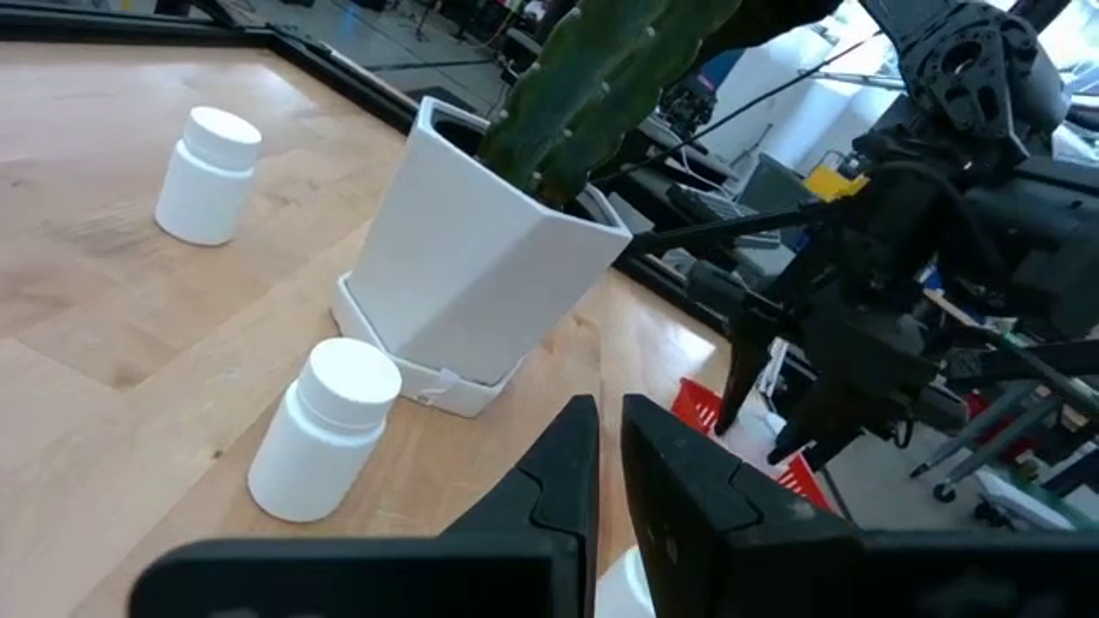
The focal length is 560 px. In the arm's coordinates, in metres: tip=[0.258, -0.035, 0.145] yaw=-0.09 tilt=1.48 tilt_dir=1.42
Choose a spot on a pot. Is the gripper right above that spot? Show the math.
Pot: pixel (498, 258)
Spot straight below the gripper: below the image
Gap right in the image: about -0.014 m
Gap up in the image: about 0.165 m
Image right, in the arm's axes = (cos(yaw), sin(yaw)) = (cos(-0.09), sin(-0.09)) = (0.996, -0.090)
Image up, in the arm's axes = (-sin(yaw), cos(yaw)) = (0.090, 0.996)
Move = gap right * image right + gap up * image up = -0.014 * (0.996, -0.090) + 0.165 * (0.090, 0.996) = (0.001, 0.166) m
Goal = tip + move = (0.258, -0.035) + (0.001, 0.166) = (0.259, 0.131) m
Length of the move = sqrt(0.001^2 + 0.166^2) = 0.166 m
Lined up (within 0.02 m)? 0.166 >= 0.02, so no
